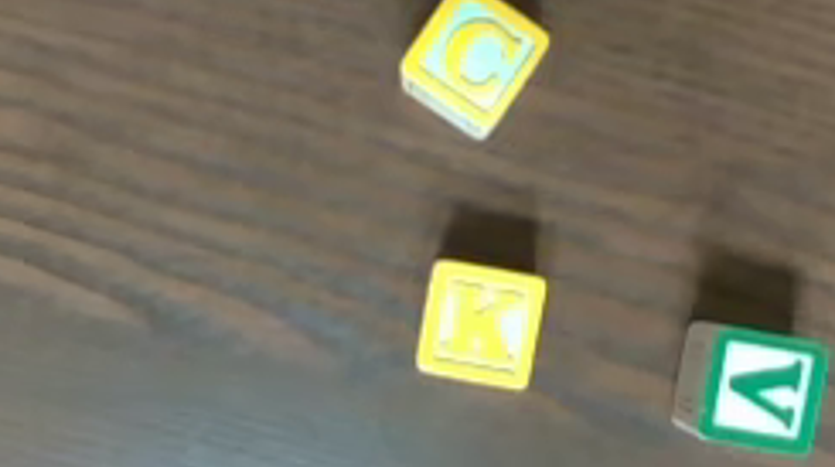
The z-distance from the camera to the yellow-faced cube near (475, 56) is 0.291 metres.
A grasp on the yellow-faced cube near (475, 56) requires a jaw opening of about 0.029 metres.
